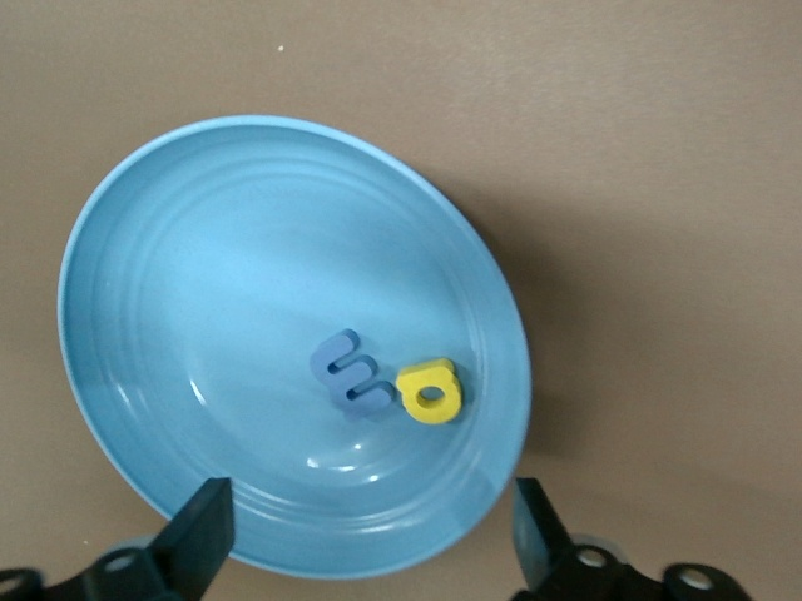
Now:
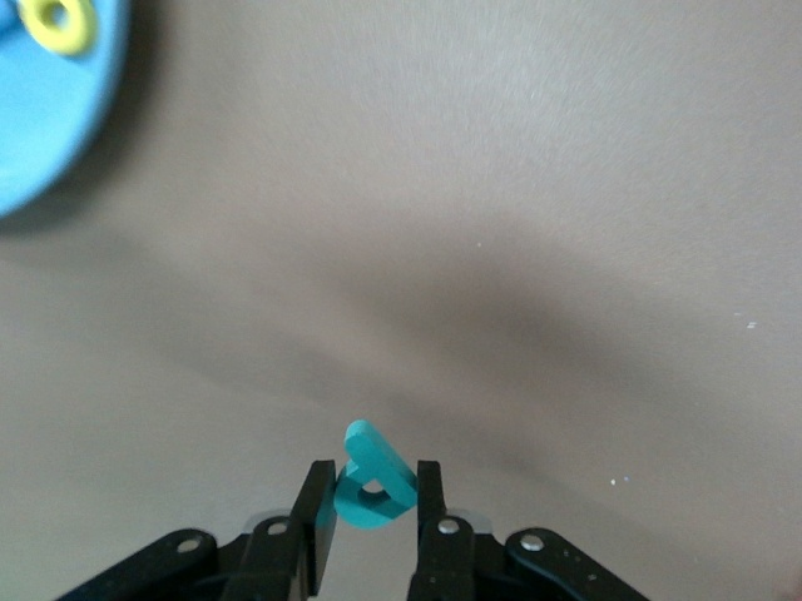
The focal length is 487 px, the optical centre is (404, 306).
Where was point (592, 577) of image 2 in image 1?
on the gripper
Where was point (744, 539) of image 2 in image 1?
out of view
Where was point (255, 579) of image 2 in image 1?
on the gripper
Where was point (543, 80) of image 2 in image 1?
out of view
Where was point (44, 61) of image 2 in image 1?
[413, 425]
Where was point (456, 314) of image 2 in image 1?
out of view
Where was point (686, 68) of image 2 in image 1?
out of view
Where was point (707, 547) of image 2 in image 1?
out of view
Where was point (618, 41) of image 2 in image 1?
out of view
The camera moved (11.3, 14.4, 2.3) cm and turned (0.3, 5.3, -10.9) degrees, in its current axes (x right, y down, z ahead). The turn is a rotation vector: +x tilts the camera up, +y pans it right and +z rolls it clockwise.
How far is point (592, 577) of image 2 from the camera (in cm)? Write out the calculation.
Match in image 1: it moves with the camera, so can't triangulate
Depth ≈ 9.7 cm
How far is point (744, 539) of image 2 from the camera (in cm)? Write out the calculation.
Match in image 1: out of view, so can't triangulate
Depth ≈ 20.1 cm
